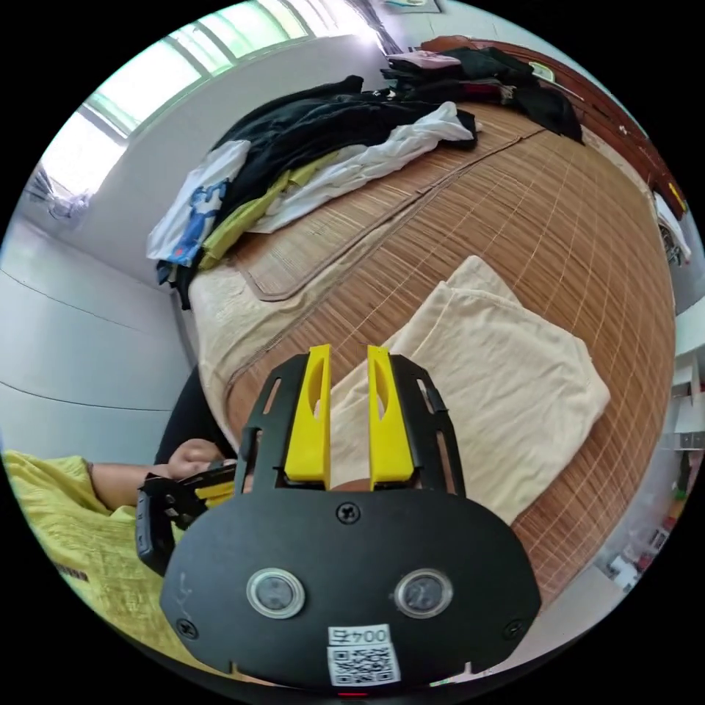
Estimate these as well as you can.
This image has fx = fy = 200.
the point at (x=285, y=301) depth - 33.4 centimeters
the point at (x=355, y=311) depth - 30.6 centimeters
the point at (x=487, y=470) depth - 20.2 centimeters
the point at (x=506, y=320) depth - 23.0 centimeters
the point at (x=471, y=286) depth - 24.4 centimeters
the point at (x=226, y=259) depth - 41.4 centimeters
